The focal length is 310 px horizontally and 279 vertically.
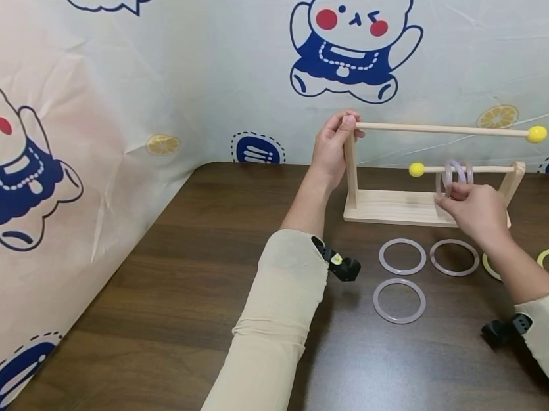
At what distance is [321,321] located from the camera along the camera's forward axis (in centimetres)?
41.8

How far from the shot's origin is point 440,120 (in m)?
0.49

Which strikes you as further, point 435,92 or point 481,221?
point 435,92

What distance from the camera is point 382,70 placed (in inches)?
17.86

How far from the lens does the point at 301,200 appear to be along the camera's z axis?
392 mm

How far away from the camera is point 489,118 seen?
0.46 meters

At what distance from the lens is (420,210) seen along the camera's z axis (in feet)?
1.65

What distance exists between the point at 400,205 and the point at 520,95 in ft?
0.87

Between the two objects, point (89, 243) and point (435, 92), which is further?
point (89, 243)

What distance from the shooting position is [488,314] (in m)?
0.36

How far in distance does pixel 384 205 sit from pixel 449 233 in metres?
0.12

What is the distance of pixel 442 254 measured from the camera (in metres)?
0.44

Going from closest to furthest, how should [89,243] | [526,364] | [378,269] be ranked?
[526,364] → [378,269] → [89,243]

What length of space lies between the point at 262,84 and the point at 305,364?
0.49m

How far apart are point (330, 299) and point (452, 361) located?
179 mm

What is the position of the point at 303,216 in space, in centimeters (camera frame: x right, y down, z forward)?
(3.7, 1.5, 38.4)

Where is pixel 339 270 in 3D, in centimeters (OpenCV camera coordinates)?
(7.8, 8.8, 36.5)

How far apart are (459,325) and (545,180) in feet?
1.32

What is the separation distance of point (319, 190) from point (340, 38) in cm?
24.9

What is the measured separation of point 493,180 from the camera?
51.9 cm

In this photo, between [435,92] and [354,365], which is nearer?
[354,365]

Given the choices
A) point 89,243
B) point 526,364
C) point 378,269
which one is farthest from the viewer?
point 89,243

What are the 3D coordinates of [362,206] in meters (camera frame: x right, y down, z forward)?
(0.156, 0.001, 0.536)
